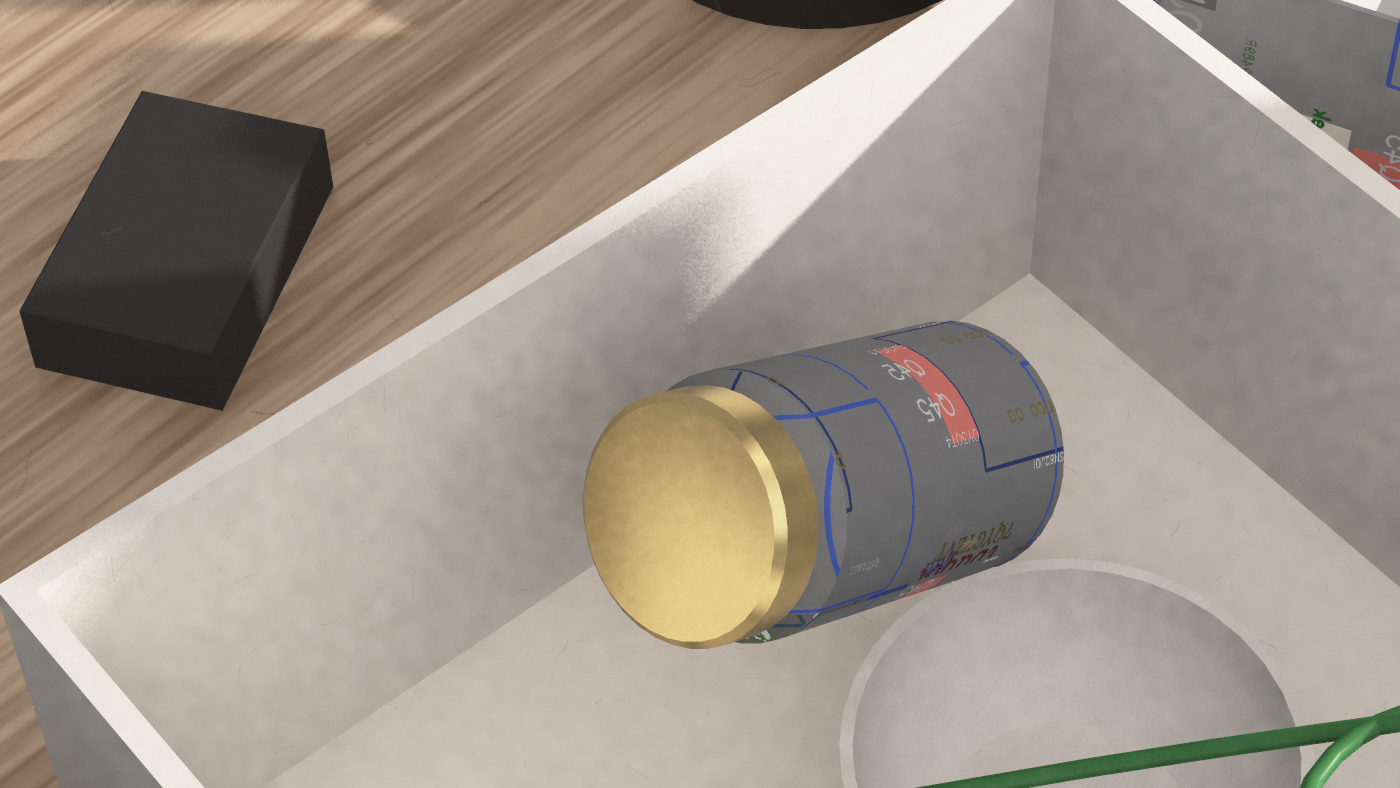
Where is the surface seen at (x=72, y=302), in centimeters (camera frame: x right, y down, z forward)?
(-16.2, -2.4, 84.5)

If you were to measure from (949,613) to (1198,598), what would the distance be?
0.191 feet

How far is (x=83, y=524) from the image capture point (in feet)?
2.729

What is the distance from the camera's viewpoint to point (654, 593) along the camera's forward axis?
0.707 m

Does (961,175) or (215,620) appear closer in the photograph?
(215,620)

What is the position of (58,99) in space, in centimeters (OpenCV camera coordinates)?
(-18.1, -8.3, 92.5)

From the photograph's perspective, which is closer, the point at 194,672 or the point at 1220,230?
the point at 194,672

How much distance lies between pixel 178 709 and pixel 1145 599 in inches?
8.90

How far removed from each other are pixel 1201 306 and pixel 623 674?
17.0 centimetres

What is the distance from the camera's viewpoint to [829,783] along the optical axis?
776 millimetres

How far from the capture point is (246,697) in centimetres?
75.0

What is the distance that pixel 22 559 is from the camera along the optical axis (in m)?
0.825

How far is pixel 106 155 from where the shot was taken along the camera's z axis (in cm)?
87.8

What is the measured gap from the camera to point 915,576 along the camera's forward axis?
28.85 inches

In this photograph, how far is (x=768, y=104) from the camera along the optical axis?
3.013 feet

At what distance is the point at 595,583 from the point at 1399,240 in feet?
0.708

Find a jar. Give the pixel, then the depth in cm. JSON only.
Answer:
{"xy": [821, 483], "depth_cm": 69.6}
